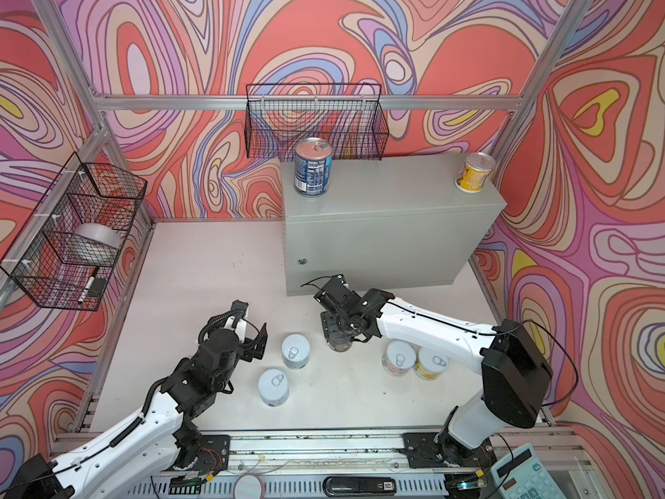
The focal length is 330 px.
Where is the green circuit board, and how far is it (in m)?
(179, 486), 0.721 m
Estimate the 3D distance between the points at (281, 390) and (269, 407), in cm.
6.3
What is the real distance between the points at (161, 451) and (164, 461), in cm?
2.5
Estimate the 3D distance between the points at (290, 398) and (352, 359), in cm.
19.6
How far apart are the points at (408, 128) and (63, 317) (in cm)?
110.6
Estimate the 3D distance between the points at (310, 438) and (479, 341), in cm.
49.4
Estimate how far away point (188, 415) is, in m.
0.58
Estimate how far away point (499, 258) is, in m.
1.06
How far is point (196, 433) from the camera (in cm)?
65.7
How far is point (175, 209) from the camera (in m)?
1.24
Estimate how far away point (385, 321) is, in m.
0.57
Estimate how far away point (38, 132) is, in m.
0.73
